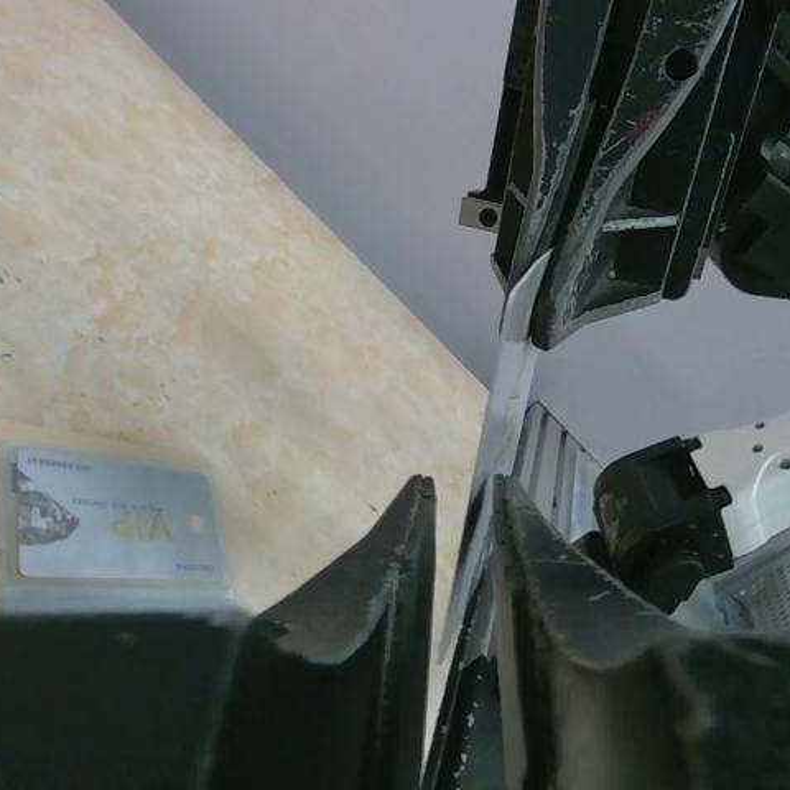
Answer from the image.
Question: From the tips of the fingers, how far is it to the card?
(A) 8.2 inches
(B) 3.1 inches
(C) 13.5 inches
(D) 5.0 inches
Answer: A

